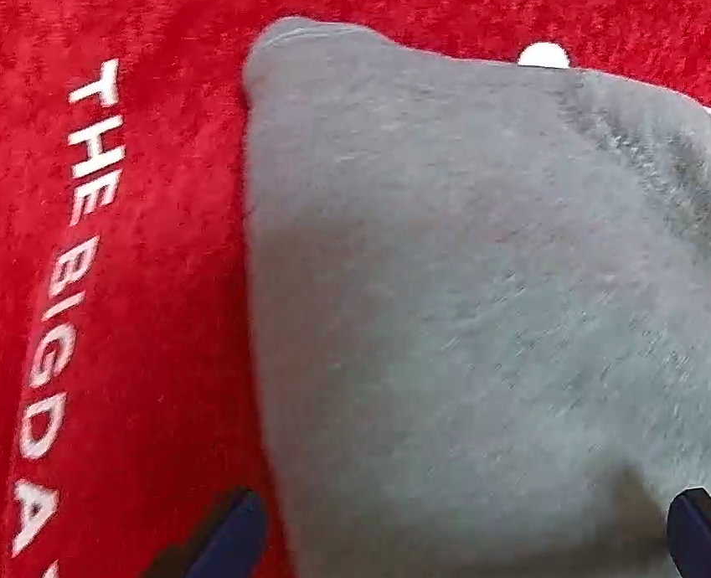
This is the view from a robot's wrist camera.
Operator: Tell me whether the spot at (134,490) is closer to the camera than the spot at (455,478). Return a boolean.
Robot: False
Operator: How far back from the lens is the spot at (352,42) in cm?
Robot: Approx. 21.0 centimetres.
Operator: Is it the case that the spot at (337,262) lies farther from the camera than the spot at (285,178)? Return a boolean.
Robot: False
Operator: What's the z-distance of the spot at (173,342) from the camera in cm?
Robot: Approx. 20.4 centimetres.
Operator: In the actual world, the spot at (285,178) is how far from the spot at (337,262) in cm?
Robot: Approx. 4.1 centimetres.
Operator: Depth of the spot at (287,95) from the viewer in cm?
Robot: Approx. 19.2 centimetres.
